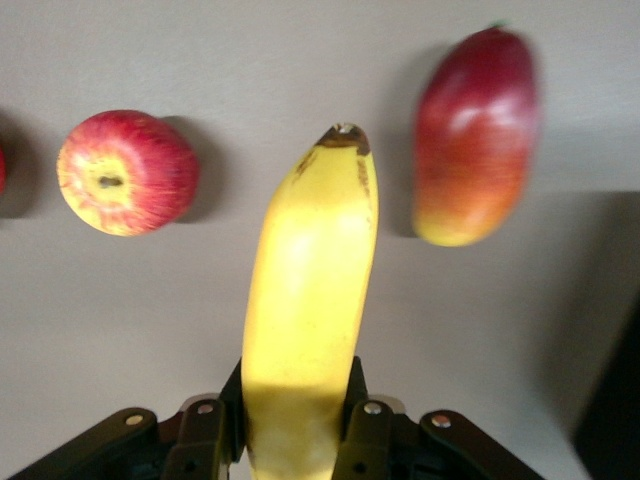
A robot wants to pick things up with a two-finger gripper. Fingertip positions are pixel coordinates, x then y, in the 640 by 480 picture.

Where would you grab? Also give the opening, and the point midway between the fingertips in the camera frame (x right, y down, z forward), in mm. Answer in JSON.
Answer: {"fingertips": [[116, 94], [163, 240]], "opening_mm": 90, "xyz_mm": [-111, -45, 235]}

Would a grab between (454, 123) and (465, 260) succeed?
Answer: No

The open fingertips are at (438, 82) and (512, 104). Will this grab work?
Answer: No

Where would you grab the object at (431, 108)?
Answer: [[394, 145], [536, 145]]

